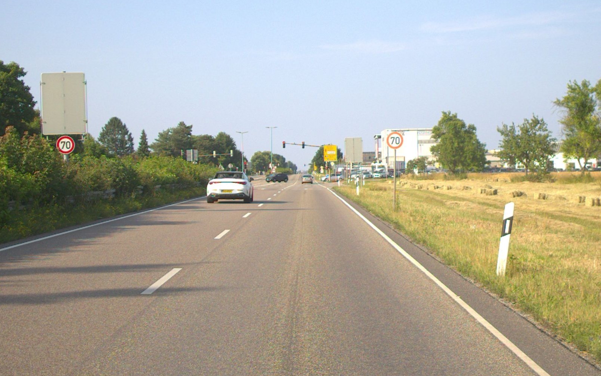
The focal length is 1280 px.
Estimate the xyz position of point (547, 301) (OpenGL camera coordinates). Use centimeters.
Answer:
(277, -127, -1437)

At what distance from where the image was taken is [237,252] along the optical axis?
22648 millimetres

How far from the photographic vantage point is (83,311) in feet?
44.1

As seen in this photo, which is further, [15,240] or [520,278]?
[15,240]

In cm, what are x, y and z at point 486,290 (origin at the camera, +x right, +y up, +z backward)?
(229, -126, -1576)

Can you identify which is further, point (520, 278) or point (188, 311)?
point (520, 278)

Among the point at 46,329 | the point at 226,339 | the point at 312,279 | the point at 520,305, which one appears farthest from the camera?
the point at 312,279

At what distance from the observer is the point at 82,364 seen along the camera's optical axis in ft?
32.2

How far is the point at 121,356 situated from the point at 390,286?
6.64 m

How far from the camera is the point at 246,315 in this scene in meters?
13.1

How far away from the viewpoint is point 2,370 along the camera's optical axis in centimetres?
956

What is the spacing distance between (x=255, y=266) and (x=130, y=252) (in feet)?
11.1

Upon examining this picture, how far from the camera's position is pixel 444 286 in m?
16.3

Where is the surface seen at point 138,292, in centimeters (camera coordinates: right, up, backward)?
(-194, -124, -1538)

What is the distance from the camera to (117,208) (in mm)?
38351

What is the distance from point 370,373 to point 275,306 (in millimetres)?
4525

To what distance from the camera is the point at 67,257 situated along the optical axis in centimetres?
2114

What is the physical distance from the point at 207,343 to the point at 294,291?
4738 millimetres

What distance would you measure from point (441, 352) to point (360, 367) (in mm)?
1147

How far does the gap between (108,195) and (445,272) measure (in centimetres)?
2345

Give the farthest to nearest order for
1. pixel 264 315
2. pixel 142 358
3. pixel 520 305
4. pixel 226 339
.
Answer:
1. pixel 520 305
2. pixel 264 315
3. pixel 226 339
4. pixel 142 358

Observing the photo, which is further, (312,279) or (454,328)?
(312,279)

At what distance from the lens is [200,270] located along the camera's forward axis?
18632 mm
